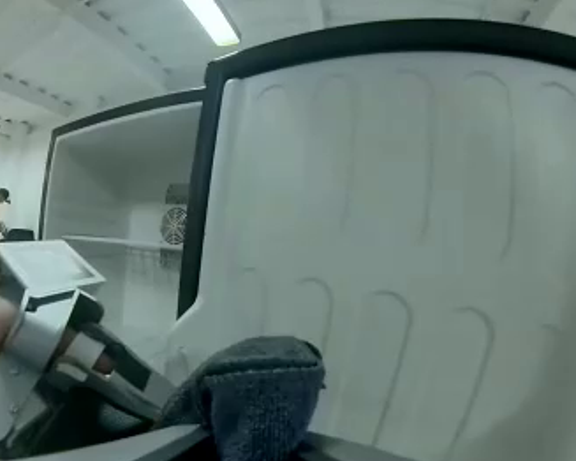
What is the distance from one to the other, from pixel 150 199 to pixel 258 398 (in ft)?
2.048

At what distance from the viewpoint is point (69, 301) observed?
13.0 centimetres

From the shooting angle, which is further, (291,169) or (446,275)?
(291,169)

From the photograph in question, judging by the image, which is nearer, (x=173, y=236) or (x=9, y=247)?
(x=9, y=247)

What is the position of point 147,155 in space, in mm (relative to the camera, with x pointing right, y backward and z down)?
(-289, -524, -171)

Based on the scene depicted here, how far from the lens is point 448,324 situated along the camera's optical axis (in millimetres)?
170

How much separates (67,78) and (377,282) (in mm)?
4027

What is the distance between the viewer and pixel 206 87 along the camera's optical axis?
0.284 m

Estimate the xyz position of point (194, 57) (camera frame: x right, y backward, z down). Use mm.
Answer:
(-867, -2507, -1817)

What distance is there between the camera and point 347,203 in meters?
0.216

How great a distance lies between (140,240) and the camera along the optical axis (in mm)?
585

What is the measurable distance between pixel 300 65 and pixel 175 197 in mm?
428

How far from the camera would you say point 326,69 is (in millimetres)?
240

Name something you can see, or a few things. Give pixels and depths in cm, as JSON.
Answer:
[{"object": "cloth", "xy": [265, 400], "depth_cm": 6.9}]

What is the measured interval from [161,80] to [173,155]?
9.546ft

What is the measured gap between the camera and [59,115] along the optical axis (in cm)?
294.0

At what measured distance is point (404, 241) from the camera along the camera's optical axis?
0.194 metres

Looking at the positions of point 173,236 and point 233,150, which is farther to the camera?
point 173,236
